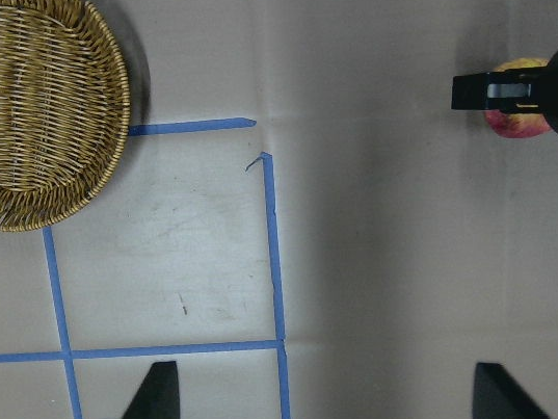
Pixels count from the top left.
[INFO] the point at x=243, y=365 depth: 527 millimetres
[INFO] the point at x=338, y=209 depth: 489 millimetres
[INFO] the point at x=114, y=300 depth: 517 millimetres
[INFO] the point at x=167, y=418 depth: 130 millimetres
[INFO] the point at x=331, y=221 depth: 492 millimetres
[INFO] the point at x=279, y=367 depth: 525 millimetres
